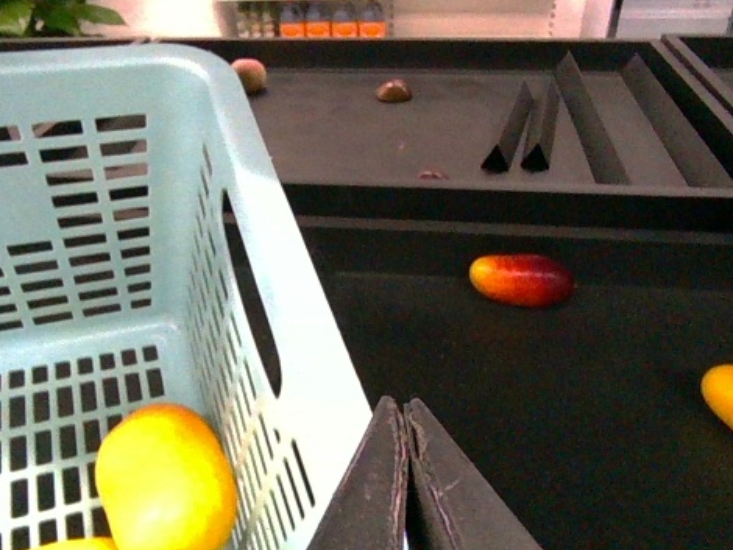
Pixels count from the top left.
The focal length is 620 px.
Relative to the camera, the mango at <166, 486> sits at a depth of 291 mm.
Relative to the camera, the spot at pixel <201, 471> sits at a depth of 301 mm.
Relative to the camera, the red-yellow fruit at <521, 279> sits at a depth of 753 mm.
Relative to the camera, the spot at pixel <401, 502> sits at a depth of 75 mm.
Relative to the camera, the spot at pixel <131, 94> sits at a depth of 317 mm.
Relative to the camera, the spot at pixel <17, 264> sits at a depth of 361 mm.
